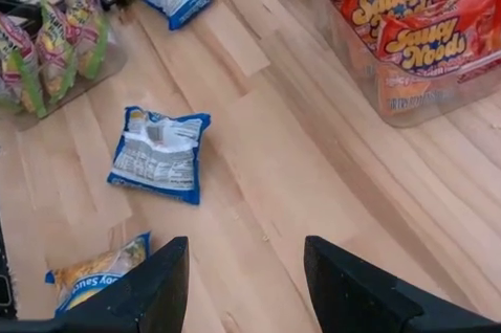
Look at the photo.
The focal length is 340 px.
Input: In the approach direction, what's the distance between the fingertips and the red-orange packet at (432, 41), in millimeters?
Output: 297 millimeters
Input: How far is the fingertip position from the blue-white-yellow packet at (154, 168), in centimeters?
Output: 34.2 centimeters
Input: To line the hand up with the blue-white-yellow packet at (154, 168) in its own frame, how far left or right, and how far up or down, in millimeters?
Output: left by 93 millimeters and down by 70 millimeters
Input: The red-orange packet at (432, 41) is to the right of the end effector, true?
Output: yes
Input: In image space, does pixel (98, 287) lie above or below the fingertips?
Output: below
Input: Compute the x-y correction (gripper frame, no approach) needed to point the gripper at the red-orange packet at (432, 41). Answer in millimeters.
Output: right by 218 millimeters and up by 80 millimeters
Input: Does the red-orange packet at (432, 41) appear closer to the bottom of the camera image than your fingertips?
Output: no
